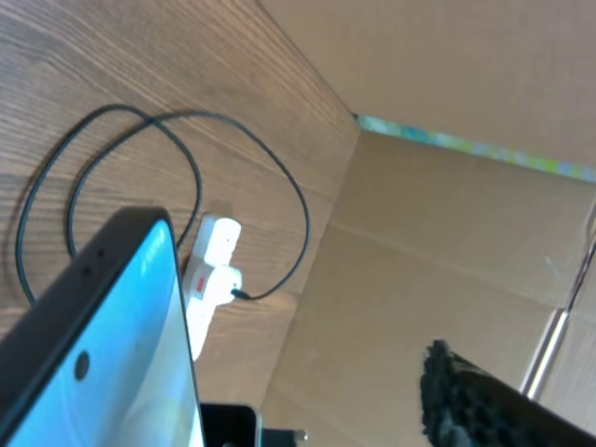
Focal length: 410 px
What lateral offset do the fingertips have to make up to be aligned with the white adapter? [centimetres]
6.7 cm left
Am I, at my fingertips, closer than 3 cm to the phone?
nope
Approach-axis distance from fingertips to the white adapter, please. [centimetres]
roughly 34.1 cm
